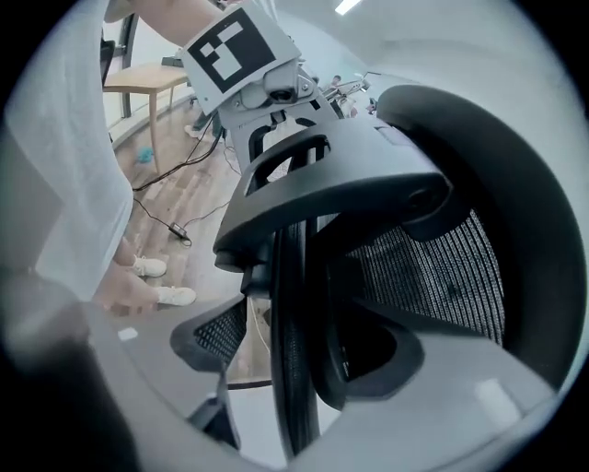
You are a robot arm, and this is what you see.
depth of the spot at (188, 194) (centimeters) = 103.1
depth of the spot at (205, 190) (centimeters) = 114.3
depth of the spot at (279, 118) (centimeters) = 13.0
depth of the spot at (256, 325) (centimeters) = 88.9
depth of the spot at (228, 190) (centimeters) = 128.3
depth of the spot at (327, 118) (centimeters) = 12.0
